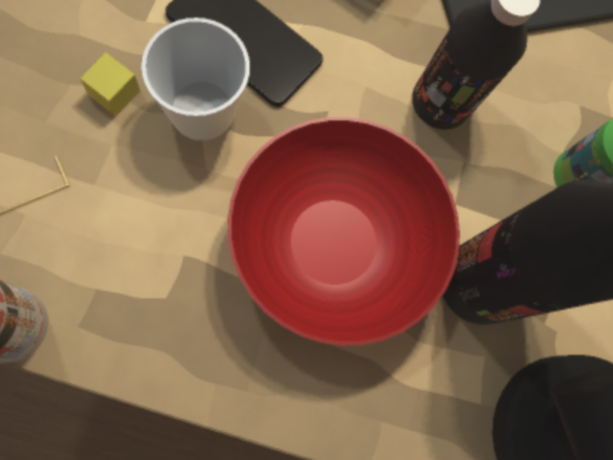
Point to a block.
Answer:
(110, 83)

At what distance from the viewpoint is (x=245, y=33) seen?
589mm

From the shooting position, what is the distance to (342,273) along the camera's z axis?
55.1 centimetres

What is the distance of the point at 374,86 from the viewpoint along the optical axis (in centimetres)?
60.0

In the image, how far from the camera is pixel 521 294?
0.43 meters

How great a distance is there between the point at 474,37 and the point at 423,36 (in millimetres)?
156

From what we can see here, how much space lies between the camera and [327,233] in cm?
55.8

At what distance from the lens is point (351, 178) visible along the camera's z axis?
1.845 ft

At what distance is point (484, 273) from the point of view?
18.18 inches

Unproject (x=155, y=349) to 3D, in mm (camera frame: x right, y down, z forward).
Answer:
(-128, 100, 524)

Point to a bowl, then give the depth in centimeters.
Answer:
(343, 230), 56.0 centimeters

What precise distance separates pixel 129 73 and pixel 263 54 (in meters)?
0.13

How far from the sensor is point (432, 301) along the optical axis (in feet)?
1.61

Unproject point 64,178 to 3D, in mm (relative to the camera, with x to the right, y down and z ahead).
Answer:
(-214, -45, 546)
